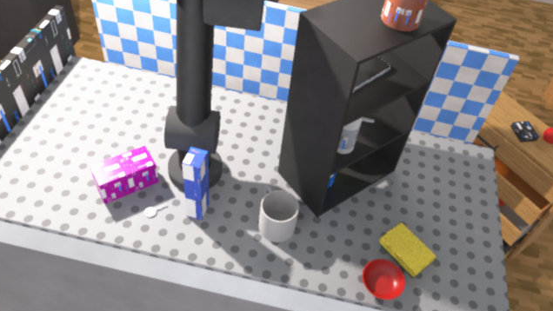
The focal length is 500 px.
- Could you check which is nearer to the camera, pixel column 443, row 34 or the sponge at column 407, row 249?
- Pixel column 443, row 34
- Give the depth of pixel column 418, row 239 relative to the camera.
- Around 1165 millimeters
- From this vantage point, how far off is the box at column 196, row 182?
- Around 1078 millimeters
- Camera distance of pixel column 537, row 201?
- Around 2003 millimeters
- Tell me the distance between the camera and pixel column 44, row 272.
- Around 522 millimeters
